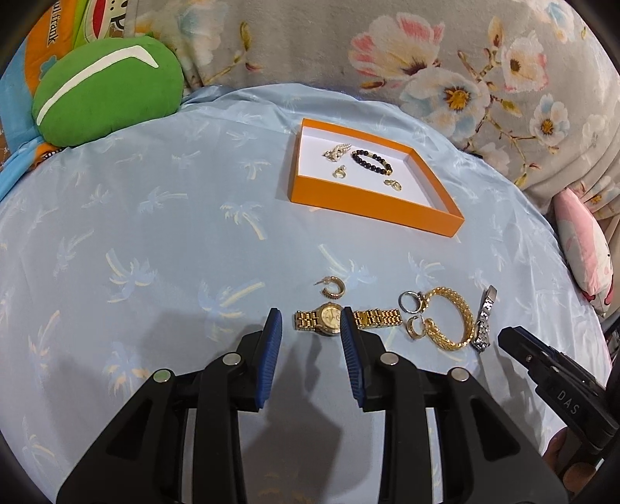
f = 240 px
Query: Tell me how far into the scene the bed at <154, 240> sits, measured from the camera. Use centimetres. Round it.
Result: approximately 16 centimetres
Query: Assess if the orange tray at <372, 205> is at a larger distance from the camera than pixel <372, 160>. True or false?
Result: false
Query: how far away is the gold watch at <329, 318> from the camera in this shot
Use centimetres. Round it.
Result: approximately 15 centimetres
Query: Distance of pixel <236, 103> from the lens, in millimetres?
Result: approximately 371 millimetres
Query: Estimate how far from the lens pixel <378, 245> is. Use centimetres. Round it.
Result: approximately 22 centimetres
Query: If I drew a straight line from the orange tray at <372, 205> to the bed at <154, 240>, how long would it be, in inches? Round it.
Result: approximately 8 inches
